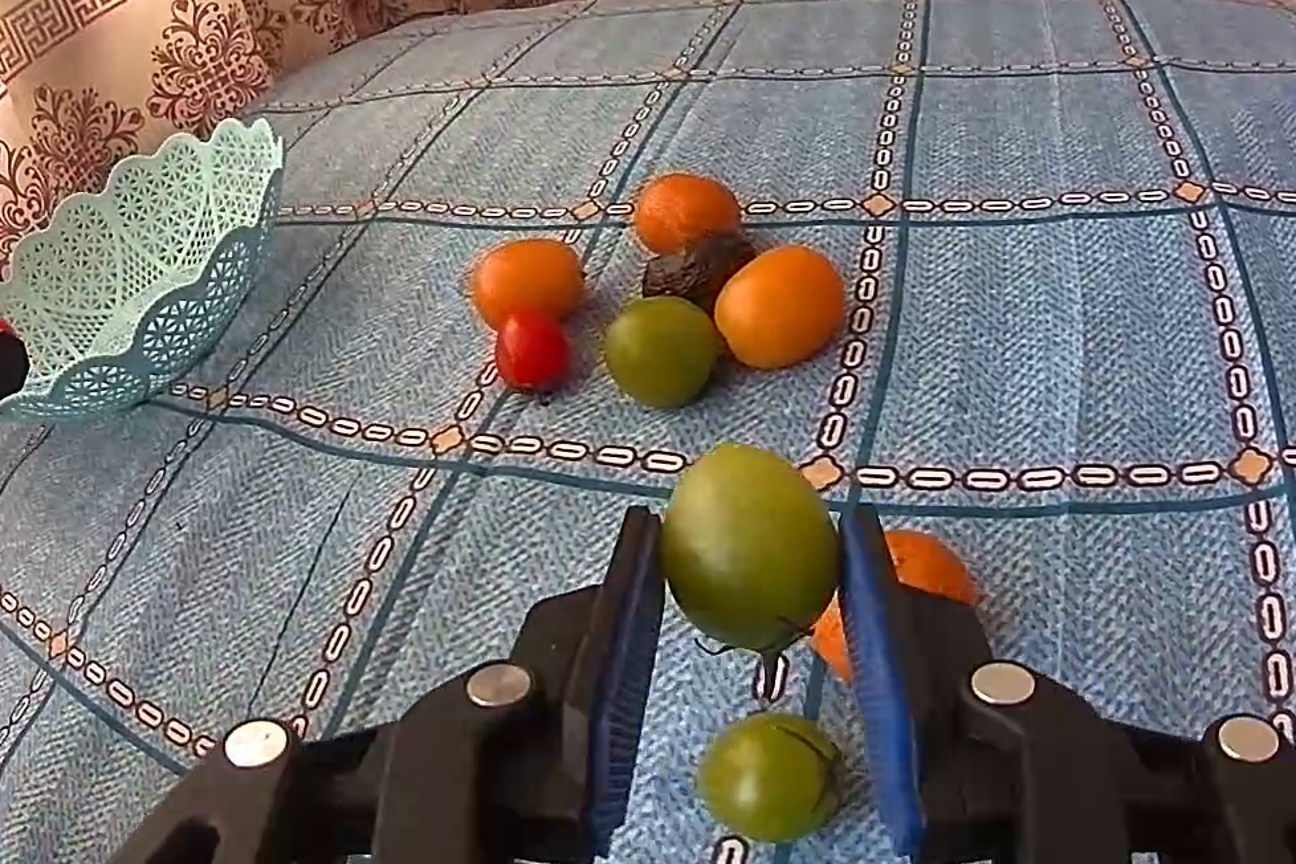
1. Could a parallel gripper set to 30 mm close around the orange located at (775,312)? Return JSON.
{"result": false}
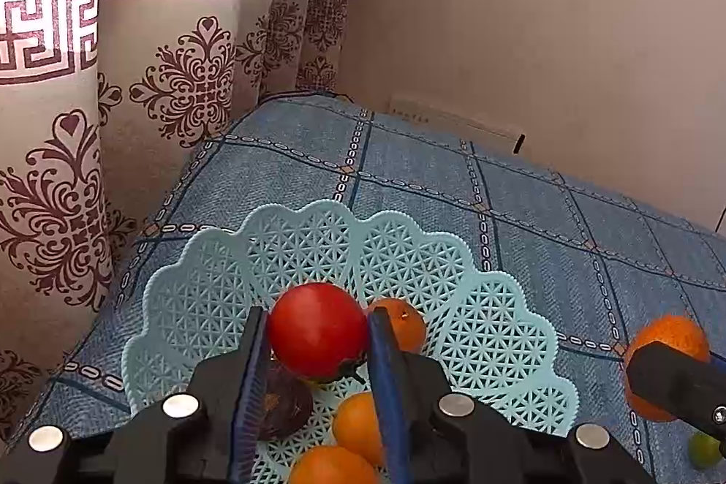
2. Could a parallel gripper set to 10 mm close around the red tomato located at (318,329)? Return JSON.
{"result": false}
